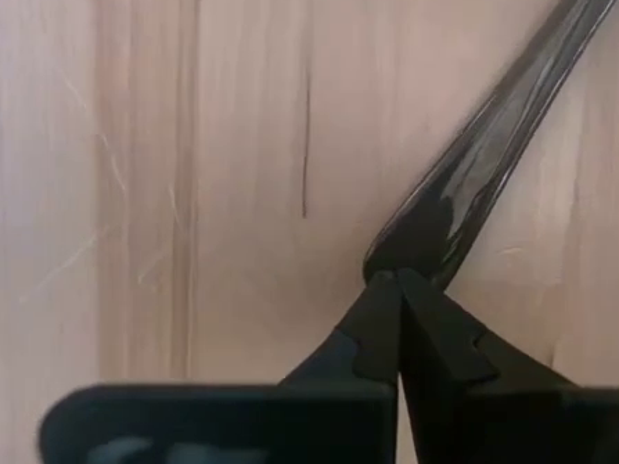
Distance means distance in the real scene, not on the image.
Can you estimate how far the point at (57, 202) is from the point at (345, 53)?
Answer: 6.8 cm
Say how far the point at (579, 191) is from the point at (283, 238).
Answer: 6.7 cm
Please report the distance between the lens and the point at (57, 202).
Answer: 9.9 cm
Along the viewing direction, how far away is the point at (579, 191)?
Answer: 9.5 cm
